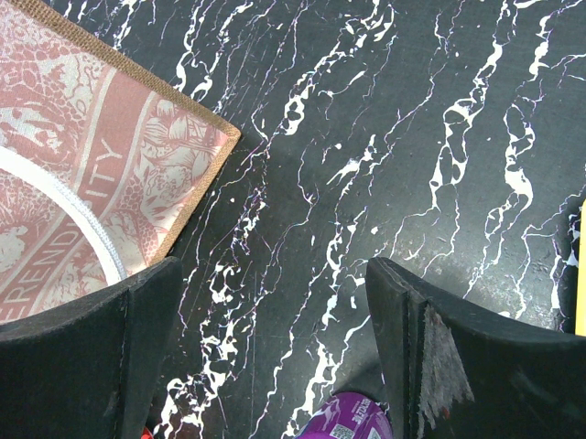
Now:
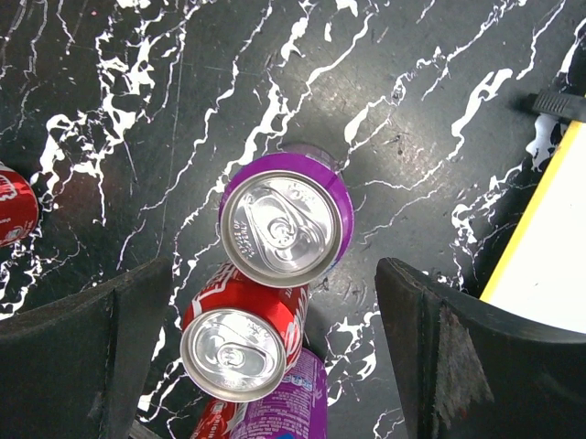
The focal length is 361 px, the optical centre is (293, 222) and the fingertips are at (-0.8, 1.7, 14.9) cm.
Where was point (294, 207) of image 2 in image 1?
out of view
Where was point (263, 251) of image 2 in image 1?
out of view
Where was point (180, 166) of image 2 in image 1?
[258, 414]
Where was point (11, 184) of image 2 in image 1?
out of view
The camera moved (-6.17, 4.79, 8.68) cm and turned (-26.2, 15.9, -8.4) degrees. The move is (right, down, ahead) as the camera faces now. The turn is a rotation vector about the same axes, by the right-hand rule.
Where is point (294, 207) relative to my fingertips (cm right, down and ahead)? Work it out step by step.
In image 1: out of view, so can't triangulate
Estimated depth ≈ 15.5 cm
Right of the camera = (x - centre x) * depth / focal length = (294 - 293) * 15.5 / 361 = 0.0 cm
Down from the camera = (y - centre y) * depth / focal length = (207 - 222) * 15.5 / 361 = -0.6 cm
From the fingertips = (right, down, depth) - fingertips = (0.0, -0.6, 15.5) - (-0.8, 1.7, 14.9) = (0.8, -2.3, 0.6) cm
Between the fingers? no
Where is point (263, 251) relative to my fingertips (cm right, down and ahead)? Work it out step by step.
In image 1: out of view, so can't triangulate
Estimated depth ≈ 16.2 cm
Right of the camera = (x - centre x) * depth / focal length = (263 - 293) * 16.2 / 361 = -1.3 cm
Down from the camera = (y - centre y) * depth / focal length = (251 - 222) * 16.2 / 361 = 1.3 cm
From the fingertips = (right, down, depth) - fingertips = (-1.3, 1.3, 16.2) - (-0.8, 1.7, 14.9) = (-0.5, -0.4, 1.3) cm
Between the fingers? maybe
